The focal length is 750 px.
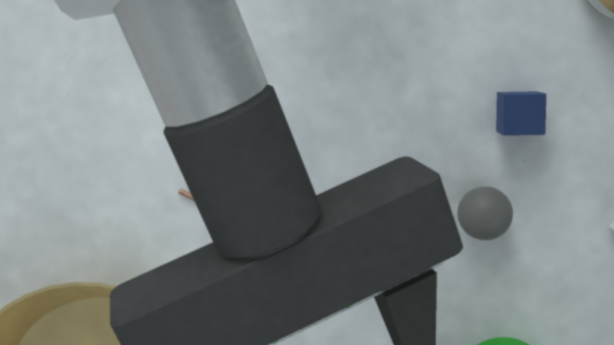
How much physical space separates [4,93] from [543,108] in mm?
435

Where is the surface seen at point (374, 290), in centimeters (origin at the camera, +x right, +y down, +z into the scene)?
(2.8, 4.9, 31.1)

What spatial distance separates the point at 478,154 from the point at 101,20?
1.066ft

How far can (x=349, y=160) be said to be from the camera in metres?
0.617

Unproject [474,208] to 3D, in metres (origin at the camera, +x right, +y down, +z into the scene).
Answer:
(0.129, 0.027, 0.579)

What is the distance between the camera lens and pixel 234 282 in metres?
0.294

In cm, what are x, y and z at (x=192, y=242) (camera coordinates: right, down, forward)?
(-9.7, 6.0, 63.7)

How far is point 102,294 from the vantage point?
2.082ft

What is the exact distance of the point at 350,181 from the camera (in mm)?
336

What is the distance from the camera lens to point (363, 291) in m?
0.310

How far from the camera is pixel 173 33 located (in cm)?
26.5

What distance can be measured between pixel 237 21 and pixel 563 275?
0.440 meters

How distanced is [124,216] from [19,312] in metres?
0.116

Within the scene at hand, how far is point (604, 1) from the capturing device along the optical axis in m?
0.553

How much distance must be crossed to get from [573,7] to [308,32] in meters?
0.207

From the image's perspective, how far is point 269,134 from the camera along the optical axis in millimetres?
284

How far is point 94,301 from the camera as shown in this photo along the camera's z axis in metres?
0.647

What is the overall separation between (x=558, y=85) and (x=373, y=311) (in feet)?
0.780
